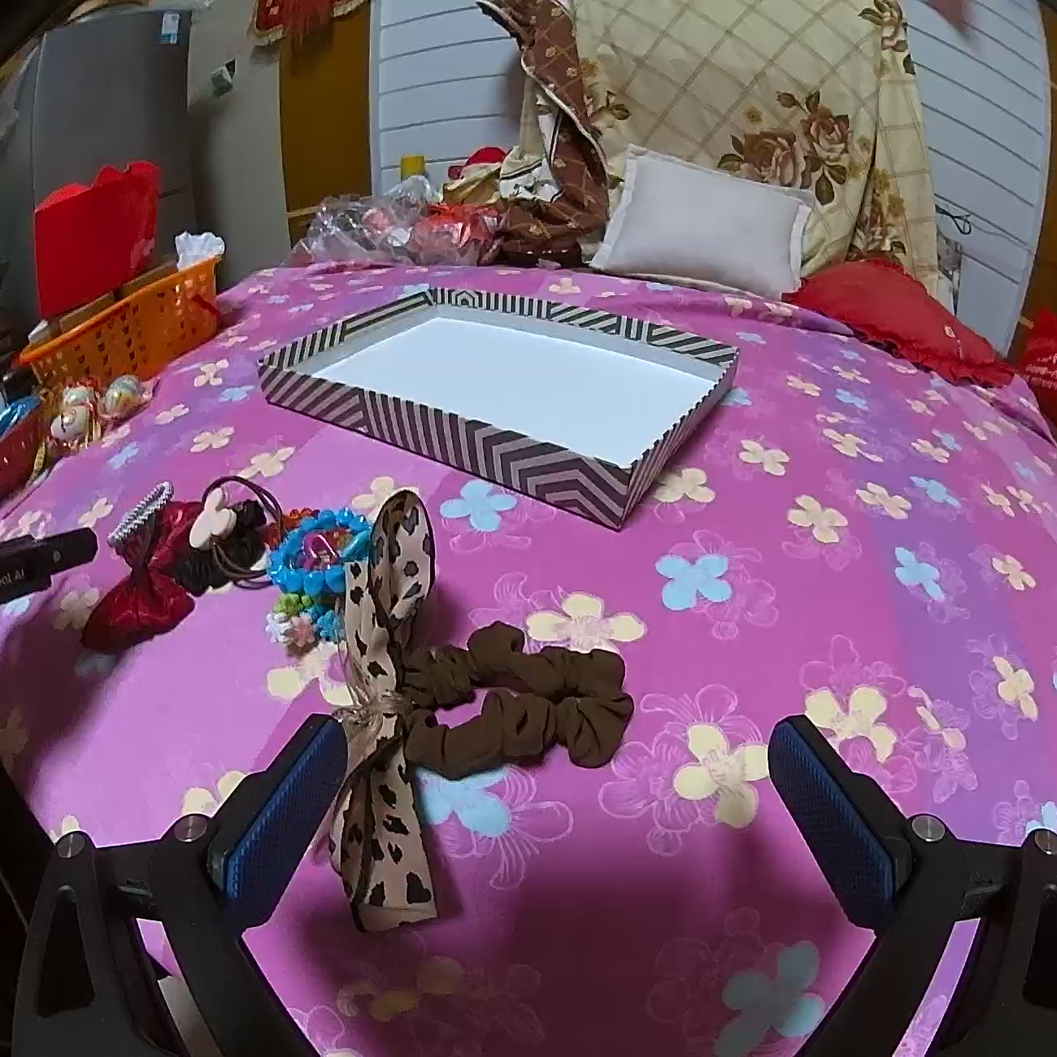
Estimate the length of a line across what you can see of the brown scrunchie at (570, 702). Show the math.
Physical size ≈ 7.2 cm
Edge pixels: (414, 706), (622, 688)
Size in pixels = √((622 − 414)² + (706 − 688)²) = 209 px
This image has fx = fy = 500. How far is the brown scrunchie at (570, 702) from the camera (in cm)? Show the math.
Distance from the camera = focal length × physical size ÷ size in pixels = 500 × 7.2 ÷ 209 = 17.2 cm
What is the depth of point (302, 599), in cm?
18.6
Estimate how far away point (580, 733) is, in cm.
15.8
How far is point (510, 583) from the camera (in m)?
0.220
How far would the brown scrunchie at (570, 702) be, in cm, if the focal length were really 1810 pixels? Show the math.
Distance from the camera = focal length × physical size ÷ size in pixels = 1810 × 7.2 ÷ 209 = 62.4 cm
